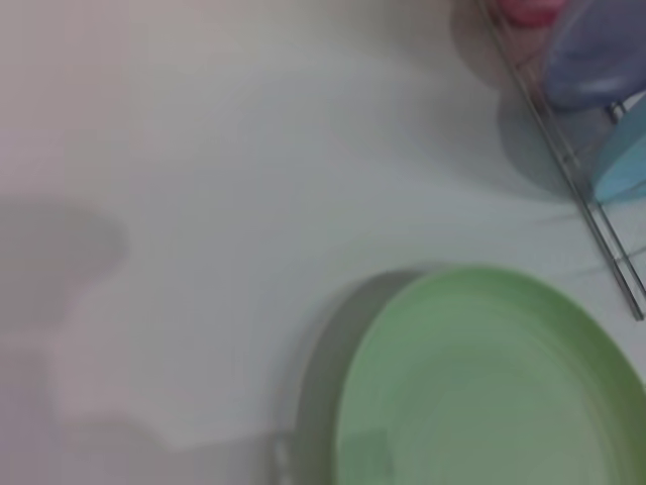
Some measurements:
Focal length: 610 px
How far is the spot at column 285, row 102 from where the picture was taken? 33.1 cm
The spot at column 199, row 299 — depth? 27.0 cm
I'd like the distance from the camera to the spot at column 430, row 100. 37.8 cm
Depth reading at the spot at column 175, row 77? 31.0 cm
In this image, is the spot at column 267, row 73 over 50 cm away from the camera? Reply YES or NO. NO
Who is nearer to the camera, the spot at column 176, row 358 or the spot at column 364, row 45? the spot at column 176, row 358
